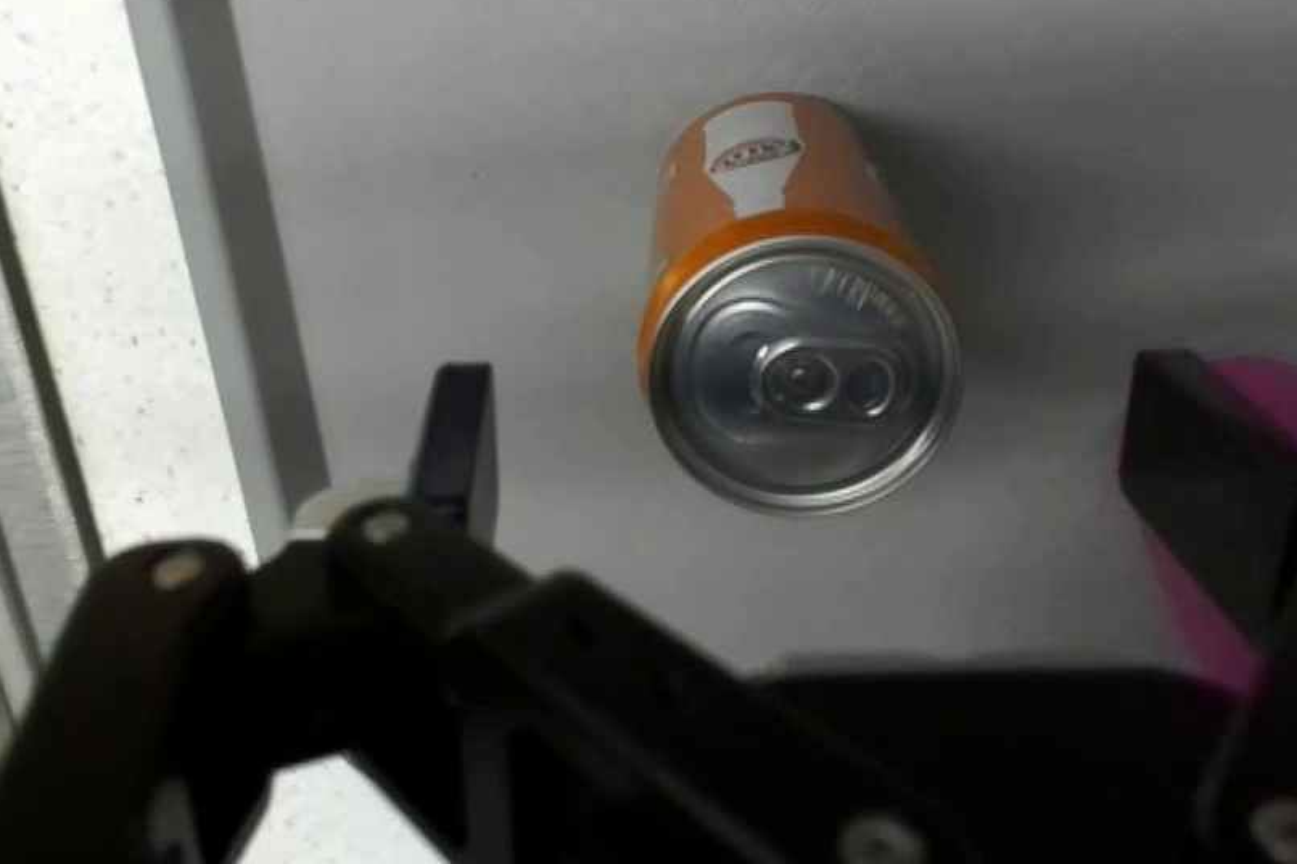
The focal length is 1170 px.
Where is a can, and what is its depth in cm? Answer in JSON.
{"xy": [797, 343], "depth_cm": 20.1}
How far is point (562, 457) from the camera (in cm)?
33.0
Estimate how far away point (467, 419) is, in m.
0.142
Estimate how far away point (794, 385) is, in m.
0.203
